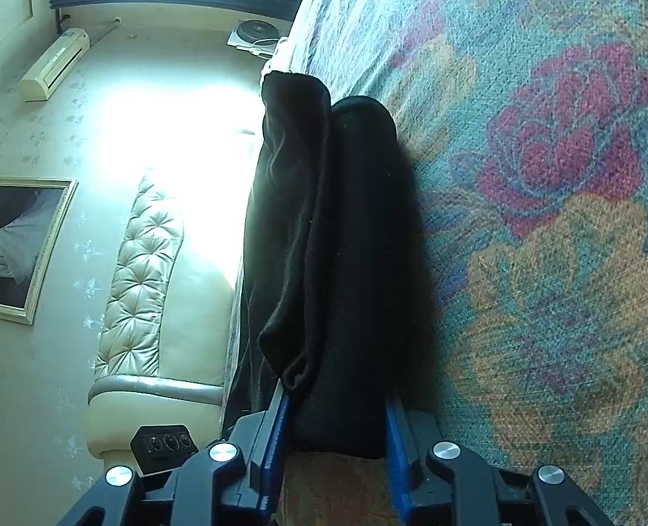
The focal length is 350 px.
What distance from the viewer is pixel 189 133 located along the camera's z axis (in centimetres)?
181.1

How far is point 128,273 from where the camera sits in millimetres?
1354

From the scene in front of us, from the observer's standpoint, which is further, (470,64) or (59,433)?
(59,433)

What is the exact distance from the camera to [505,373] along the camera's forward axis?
0.09m

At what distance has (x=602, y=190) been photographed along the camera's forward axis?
6.4 cm

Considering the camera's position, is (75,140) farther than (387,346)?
Yes

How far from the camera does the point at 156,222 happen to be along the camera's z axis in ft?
4.80

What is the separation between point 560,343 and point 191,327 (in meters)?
1.33

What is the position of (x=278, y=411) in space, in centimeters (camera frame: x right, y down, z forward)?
(-1.4, 4.5, 9.9)

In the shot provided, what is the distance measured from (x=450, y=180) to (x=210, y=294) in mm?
1315

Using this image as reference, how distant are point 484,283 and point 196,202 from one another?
1.58 m

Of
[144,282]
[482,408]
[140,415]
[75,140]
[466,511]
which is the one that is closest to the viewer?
[466,511]

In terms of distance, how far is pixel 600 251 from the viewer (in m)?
0.06

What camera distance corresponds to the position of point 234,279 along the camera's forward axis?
137.5cm

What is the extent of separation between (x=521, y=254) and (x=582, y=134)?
0.133 ft

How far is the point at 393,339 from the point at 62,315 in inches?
76.23

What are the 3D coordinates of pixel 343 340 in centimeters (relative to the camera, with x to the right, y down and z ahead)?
(0.6, 2.4, 10.8)

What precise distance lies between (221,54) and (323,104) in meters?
2.95

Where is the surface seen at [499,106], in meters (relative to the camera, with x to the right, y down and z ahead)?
(0.062, -0.058, 0.106)

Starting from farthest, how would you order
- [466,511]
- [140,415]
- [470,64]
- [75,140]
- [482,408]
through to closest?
[75,140] > [140,415] > [470,64] > [482,408] > [466,511]

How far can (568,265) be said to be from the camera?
74 millimetres

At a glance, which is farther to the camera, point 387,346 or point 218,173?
point 218,173

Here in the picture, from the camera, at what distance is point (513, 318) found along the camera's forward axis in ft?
0.30
